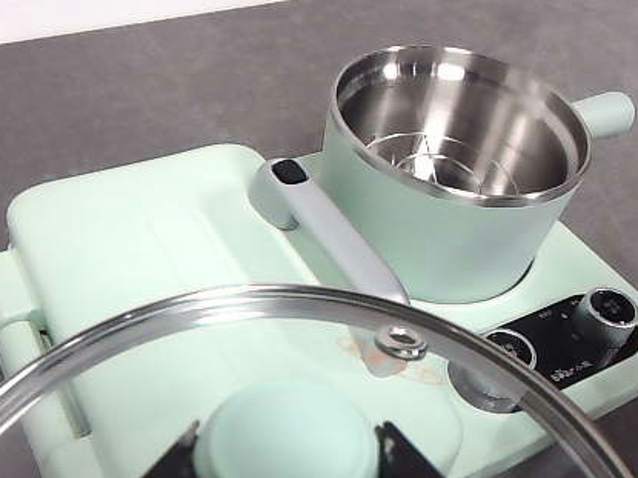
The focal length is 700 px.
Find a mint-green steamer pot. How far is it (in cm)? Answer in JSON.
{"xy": [455, 156], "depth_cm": 48.4}
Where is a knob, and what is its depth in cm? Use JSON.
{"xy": [606, 314], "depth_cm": 41.5}
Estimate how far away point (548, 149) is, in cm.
45.0
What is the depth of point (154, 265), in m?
0.38
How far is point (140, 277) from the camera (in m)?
0.37
